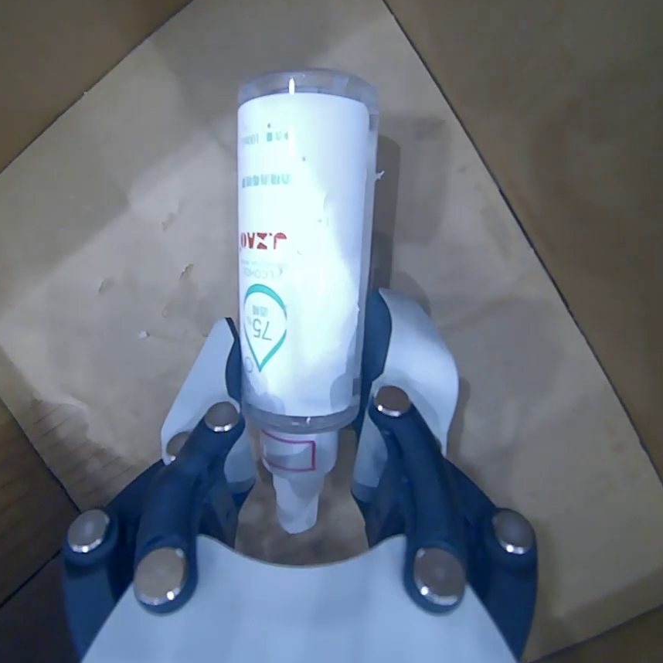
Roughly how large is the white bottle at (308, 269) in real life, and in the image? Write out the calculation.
Actual span: about 13.2 cm
Edge pixels: (308, 69), (308, 528)
Span in the image = 528 - 69 = 459 px
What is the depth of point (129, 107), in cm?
13.6
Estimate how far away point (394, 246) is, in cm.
13.2
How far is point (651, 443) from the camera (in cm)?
12.5
